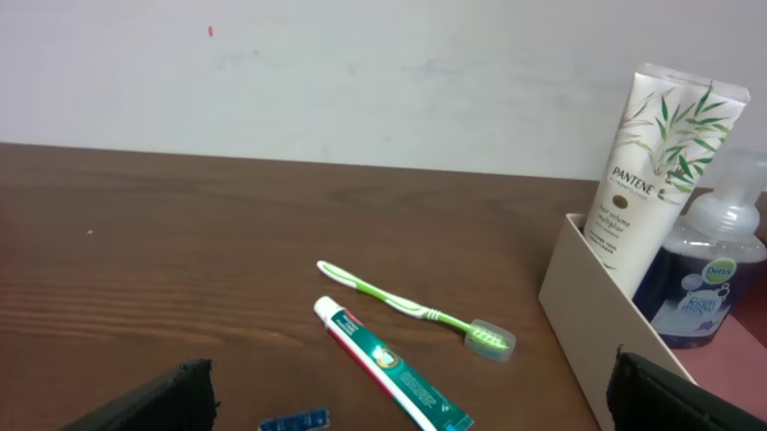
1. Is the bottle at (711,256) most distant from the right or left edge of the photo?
left
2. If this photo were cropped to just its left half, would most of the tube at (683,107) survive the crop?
no
